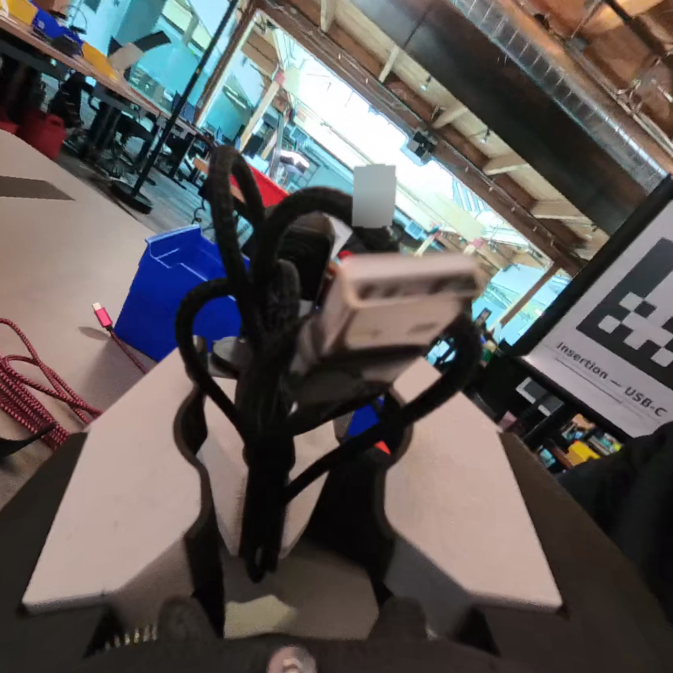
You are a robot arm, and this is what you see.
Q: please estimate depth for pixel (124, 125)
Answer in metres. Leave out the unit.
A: 4.08
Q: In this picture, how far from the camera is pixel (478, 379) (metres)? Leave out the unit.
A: 2.92
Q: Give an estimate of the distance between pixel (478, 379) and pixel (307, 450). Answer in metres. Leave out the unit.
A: 2.91
